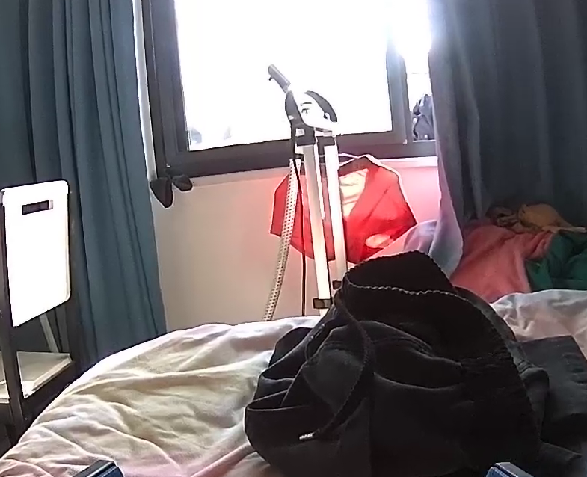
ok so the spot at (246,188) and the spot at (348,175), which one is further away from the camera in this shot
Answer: spot at (246,188)
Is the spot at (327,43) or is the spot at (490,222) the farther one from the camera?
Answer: spot at (327,43)
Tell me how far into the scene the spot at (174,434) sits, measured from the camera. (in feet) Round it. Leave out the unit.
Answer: 2
